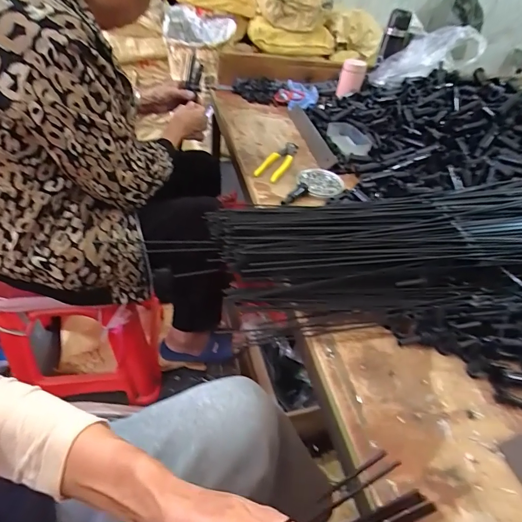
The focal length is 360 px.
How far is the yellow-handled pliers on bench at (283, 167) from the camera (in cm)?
76.5
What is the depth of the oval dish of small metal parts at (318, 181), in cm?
71.3
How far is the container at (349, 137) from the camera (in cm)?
85.6
